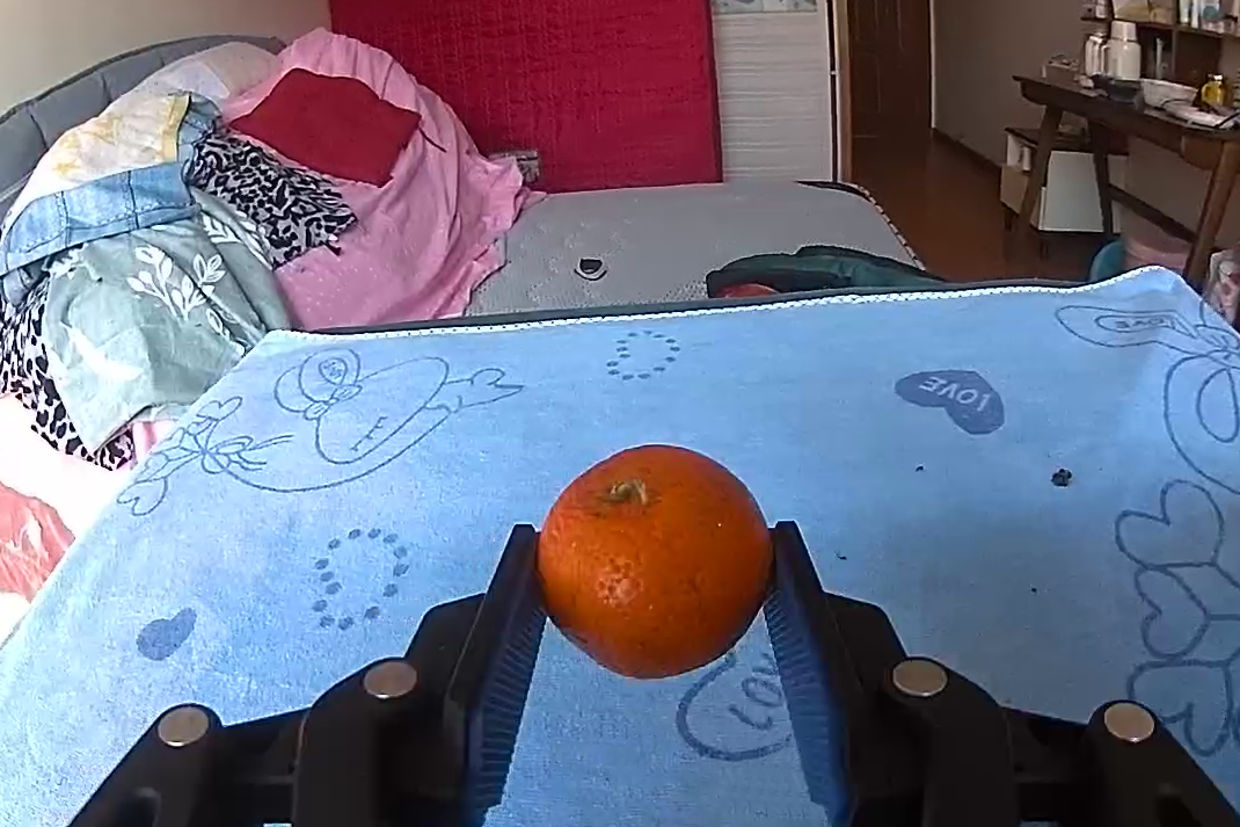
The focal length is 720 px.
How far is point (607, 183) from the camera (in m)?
3.057
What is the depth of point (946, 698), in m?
0.072
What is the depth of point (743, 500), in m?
0.113
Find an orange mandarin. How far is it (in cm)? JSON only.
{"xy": [655, 558], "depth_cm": 10.1}
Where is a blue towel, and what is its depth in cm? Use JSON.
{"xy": [453, 430], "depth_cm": 41.2}
